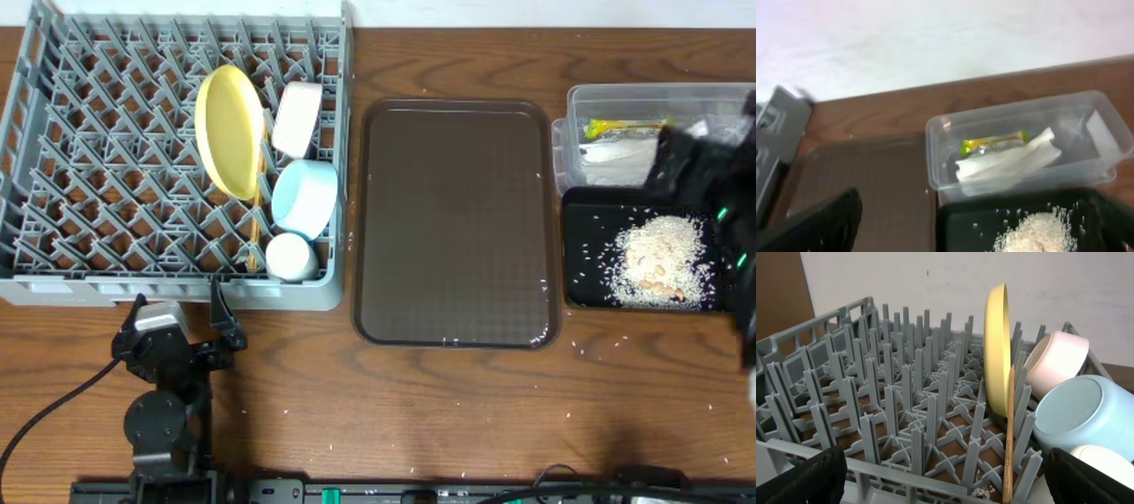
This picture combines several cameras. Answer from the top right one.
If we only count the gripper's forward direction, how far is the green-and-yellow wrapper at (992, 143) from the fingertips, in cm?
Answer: 31.8 centimeters
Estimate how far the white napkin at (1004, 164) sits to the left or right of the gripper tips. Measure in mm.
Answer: 62 millimeters right
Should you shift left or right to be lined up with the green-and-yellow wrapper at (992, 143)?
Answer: Right
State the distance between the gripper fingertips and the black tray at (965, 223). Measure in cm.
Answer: 32.4 centimeters
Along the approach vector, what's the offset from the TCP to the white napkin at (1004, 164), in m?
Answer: 0.290 meters
